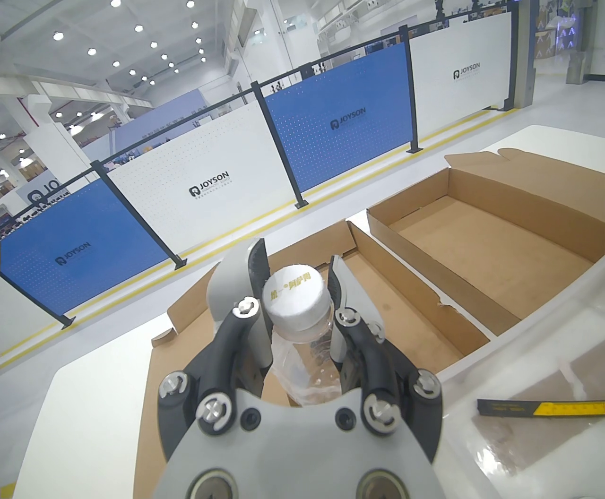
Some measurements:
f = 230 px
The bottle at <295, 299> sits 0.11 meters from the camera.
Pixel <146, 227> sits 2.20 meters from the camera.
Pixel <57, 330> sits 2.39 meters from the camera.
